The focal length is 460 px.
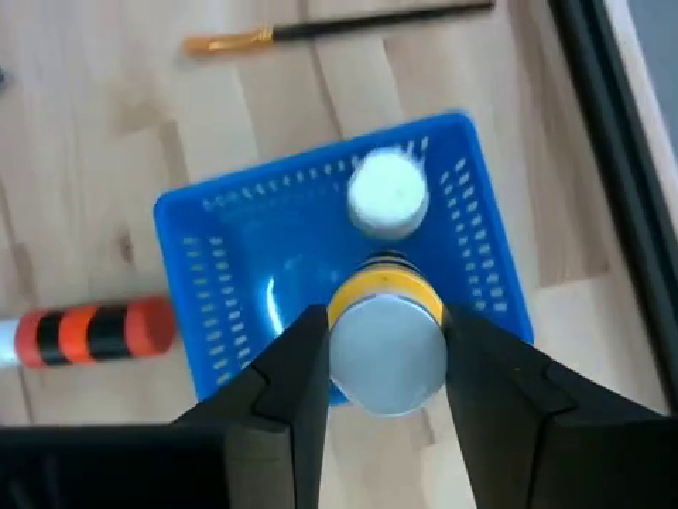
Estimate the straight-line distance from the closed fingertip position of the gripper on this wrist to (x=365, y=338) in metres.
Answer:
0.019

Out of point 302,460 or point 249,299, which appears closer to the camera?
point 302,460

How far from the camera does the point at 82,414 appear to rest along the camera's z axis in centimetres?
27.6

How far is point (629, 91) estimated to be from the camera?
0.760 feet

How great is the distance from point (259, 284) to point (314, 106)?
0.353ft

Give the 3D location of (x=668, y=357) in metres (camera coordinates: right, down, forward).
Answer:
(0.169, 0.052, 0.230)

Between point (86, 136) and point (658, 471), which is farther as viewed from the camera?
point (86, 136)

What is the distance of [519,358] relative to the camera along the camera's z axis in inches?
2.98

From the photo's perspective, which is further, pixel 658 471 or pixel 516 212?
pixel 516 212

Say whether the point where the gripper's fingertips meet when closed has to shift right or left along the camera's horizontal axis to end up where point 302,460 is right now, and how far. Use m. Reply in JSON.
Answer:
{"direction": "left", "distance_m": 0.019}

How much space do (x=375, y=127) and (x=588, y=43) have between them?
121 millimetres

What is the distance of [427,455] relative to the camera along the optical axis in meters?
0.255

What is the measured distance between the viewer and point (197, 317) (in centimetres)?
21.9

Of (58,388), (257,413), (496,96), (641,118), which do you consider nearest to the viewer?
(257,413)

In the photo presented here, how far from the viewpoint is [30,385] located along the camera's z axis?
280mm

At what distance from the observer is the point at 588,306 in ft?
0.812

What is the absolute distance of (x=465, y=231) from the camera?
0.233 metres

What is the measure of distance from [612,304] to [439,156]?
0.125m

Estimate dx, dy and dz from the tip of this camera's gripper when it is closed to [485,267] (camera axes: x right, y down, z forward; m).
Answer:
(0.057, -0.011, 0.111)

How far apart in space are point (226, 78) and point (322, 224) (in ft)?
0.343

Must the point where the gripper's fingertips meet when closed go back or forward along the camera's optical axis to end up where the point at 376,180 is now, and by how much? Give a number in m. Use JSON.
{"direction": "forward", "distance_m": 0.051}

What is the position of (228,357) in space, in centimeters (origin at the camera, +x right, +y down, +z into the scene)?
(-5.5, 5.1, 23.4)

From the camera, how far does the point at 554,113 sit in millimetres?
252

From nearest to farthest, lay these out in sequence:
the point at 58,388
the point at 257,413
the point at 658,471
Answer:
the point at 658,471 → the point at 257,413 → the point at 58,388

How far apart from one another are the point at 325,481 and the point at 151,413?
0.108m

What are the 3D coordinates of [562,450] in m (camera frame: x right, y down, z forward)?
(0.027, 0.024, 0.055)

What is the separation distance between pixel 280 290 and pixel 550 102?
18.5 centimetres
